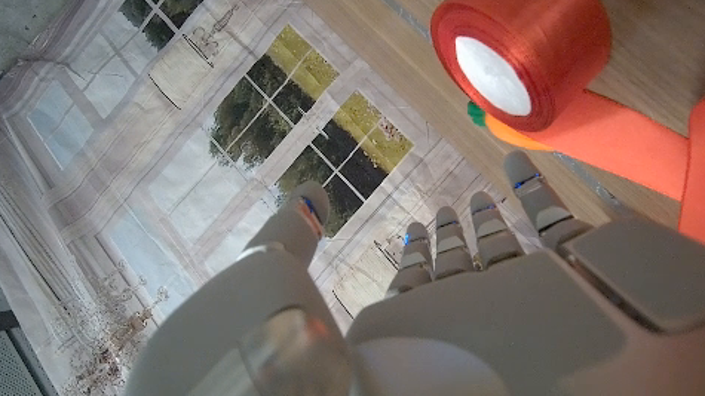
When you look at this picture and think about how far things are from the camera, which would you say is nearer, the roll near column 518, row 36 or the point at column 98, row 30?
roll near column 518, row 36
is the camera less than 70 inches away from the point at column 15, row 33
yes
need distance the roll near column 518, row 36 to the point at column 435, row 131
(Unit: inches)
16.6
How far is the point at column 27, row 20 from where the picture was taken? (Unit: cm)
84.3
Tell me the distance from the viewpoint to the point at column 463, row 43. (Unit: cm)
18.7
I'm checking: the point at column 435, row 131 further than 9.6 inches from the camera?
yes
